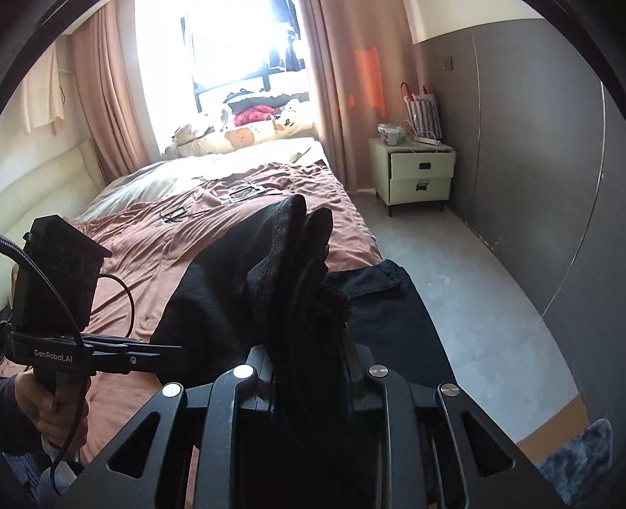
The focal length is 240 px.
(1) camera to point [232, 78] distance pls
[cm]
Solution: 139.1cm.
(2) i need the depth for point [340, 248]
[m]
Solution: 0.340m.
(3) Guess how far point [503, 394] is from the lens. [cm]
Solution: 55.9cm.
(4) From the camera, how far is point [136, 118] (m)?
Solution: 1.193m.
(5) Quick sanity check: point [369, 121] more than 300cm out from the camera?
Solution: No.
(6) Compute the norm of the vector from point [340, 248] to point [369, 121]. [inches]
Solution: 56.1in.
